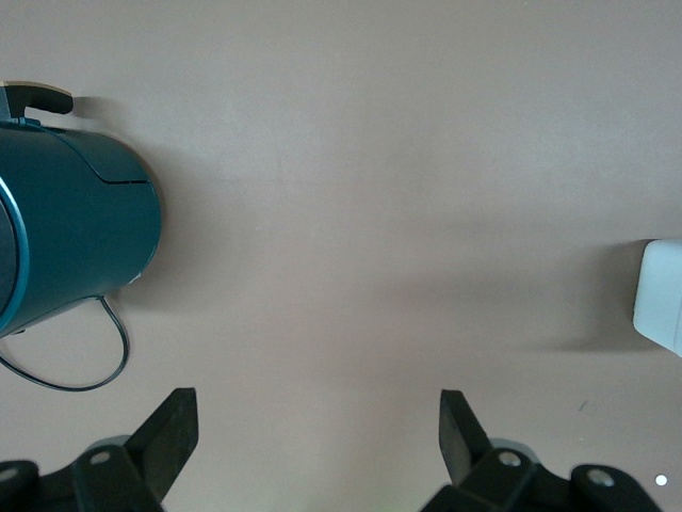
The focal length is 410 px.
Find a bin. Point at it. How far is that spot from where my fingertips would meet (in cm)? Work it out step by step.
Where the fingertips would meet: at (318, 416), depth ≈ 16.4 cm
Bin: at (661, 301), depth ≈ 54.5 cm
Forward = object depth − fingertip depth = 54.5 − 16.4 = 38.1 cm
Right of the fingertips ≈ 43.2 cm
Down from the fingertips ≈ -0.8 cm
Straight-line distance = √(forward² + right² + down²) = √(38.1² + 43.2² + (-0.8)²) = 57.6 cm
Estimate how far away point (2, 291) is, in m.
0.35
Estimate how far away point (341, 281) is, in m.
0.61
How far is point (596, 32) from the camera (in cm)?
54.0
